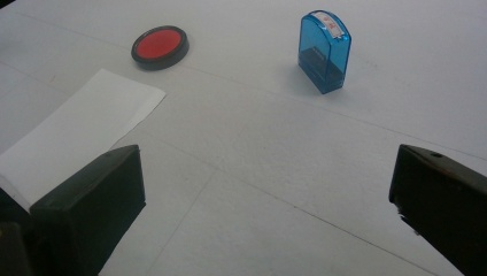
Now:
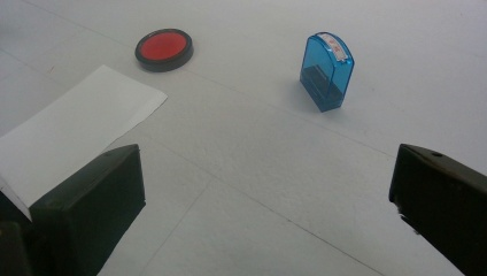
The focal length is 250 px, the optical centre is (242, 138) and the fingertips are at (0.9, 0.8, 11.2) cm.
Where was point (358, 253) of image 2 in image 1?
[369, 235]
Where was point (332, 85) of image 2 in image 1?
[330, 65]
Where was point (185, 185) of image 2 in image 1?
[188, 179]
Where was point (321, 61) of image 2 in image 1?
[317, 41]
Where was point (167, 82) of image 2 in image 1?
[164, 79]
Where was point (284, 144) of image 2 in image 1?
[286, 130]
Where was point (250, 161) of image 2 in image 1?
[253, 150]
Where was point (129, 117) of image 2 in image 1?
[129, 118]
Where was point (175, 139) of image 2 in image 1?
[175, 135]
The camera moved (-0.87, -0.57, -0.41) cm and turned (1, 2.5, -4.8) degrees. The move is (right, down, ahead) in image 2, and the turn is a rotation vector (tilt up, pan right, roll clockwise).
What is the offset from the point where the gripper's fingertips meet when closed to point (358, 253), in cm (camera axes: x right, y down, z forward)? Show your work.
Same point in image 1: (369, 235)
Lens distortion: small
With the camera's turn undone = (369, 235) rotated by (-1, -2.5, 4.8) degrees = (348, 248)
Shift in x = 348 − 358 = -10 px
Pixels from centre = 348 − 242 = 106 px
Depth = (focal length × move right − pixels from centre × move ahead) / shift = (250 × (-0.87) − 106 × (-0.41)) / (-10) = (-217.5 − (-43.46)) / (-10) = -174.04 / (-10) = 17.4 cm
Right of the camera ≈ 8.2 cm
Down from the camera ≈ 8.1 cm
From the fingertips = (right, down, depth) − fingertips = (8.2, 8.1, 17.4) − (0.9, 0.8, 11.2) = (7.3, 7.3, 6.2) cm
Between the fingers? no
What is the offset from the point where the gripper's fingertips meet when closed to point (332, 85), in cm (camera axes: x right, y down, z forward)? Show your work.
Same point in image 1: (330, 65)
Lens distortion: small
With the camera's turn undone = (330, 65) rotated by (-1, -2.5, 4.8) degrees = (323, 78)
Shift in x = 323 − 332 = -9 px, too small to triangulate
Depth ≈ 21.3 cm
Right of the camera = (x − centre x) × depth / focal length = (332 − 242) × 21.3 / 250 = 7.7 cm
Down from the camera = (y − centre y) × depth / focal length = (85 − 138) × 21.3 / 250 = -4.5 cm
From the fingertips = (right, down, depth) − fingertips = (7.7, -4.5, 21.3) − (0.9, 0.8, 11.2) = (6.8, -5.3, 10.1) cm
Between the fingers? no
